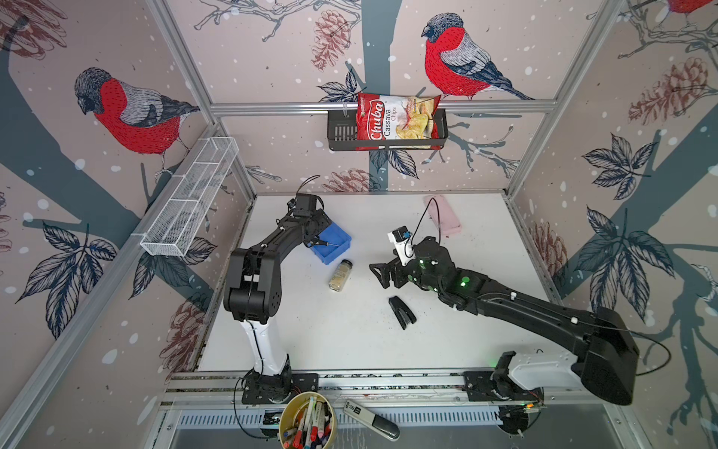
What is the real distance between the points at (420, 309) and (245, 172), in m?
0.903
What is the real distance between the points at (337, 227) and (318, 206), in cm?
23.4
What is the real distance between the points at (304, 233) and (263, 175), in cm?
61.6
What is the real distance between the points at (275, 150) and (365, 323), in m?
0.754
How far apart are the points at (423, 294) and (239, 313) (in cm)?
59.7
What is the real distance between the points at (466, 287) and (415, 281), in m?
0.130
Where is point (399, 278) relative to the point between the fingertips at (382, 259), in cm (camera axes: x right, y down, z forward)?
3.9, 3.3, -9.5
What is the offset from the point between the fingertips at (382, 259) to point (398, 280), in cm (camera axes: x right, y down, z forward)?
3.6, 3.9, -9.6
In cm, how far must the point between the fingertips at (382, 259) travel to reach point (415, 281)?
14.2
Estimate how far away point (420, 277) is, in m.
0.638
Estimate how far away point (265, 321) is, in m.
0.534
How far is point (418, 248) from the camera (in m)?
0.603
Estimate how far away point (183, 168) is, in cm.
80.8
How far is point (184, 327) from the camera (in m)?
0.830
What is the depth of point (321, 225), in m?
0.912
